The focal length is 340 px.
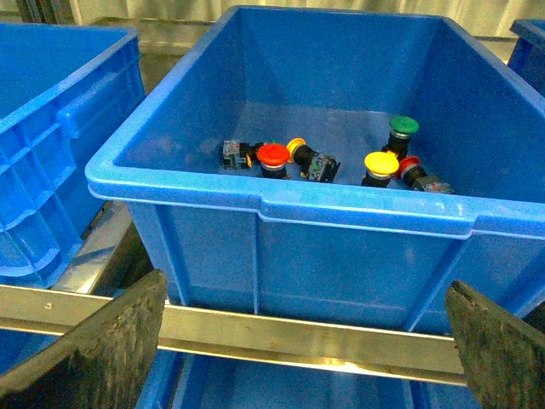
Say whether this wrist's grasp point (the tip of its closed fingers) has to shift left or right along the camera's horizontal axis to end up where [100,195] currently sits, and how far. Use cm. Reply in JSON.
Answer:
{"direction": "left", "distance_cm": 11.5}

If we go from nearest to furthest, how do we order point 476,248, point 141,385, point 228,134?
point 141,385 → point 476,248 → point 228,134

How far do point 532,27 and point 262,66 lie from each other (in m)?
0.400

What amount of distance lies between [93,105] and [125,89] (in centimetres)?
9.4

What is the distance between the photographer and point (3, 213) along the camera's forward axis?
268 millimetres

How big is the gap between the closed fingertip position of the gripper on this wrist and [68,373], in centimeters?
6.2

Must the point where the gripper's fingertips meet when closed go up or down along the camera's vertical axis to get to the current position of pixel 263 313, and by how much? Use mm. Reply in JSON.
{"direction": "down", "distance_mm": 72}

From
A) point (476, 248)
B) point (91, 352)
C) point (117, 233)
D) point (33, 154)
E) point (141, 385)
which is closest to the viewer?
point (91, 352)

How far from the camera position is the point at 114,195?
206 mm

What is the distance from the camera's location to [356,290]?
0.264 metres

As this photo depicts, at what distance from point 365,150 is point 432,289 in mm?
337

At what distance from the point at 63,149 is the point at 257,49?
0.389m

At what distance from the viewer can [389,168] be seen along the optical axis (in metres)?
0.407

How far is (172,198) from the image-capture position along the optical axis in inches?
7.92

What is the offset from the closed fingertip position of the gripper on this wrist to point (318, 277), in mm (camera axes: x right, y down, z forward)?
(26, 30, 156)

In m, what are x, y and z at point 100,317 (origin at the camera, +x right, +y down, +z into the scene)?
(-0.038, 0.024, 0.076)

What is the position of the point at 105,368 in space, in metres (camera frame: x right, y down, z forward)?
(-0.035, 0.033, 0.070)

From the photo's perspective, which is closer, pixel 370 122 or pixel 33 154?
pixel 33 154

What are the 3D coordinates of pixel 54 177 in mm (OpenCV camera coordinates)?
(-209, -31, 324)

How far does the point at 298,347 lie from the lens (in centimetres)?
30.2

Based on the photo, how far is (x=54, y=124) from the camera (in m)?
0.314

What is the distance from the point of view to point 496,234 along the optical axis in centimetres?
19.3

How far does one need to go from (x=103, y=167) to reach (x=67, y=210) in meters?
0.169

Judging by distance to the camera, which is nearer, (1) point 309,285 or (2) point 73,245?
(1) point 309,285

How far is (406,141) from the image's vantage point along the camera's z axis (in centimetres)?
47.3

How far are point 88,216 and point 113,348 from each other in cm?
35.0
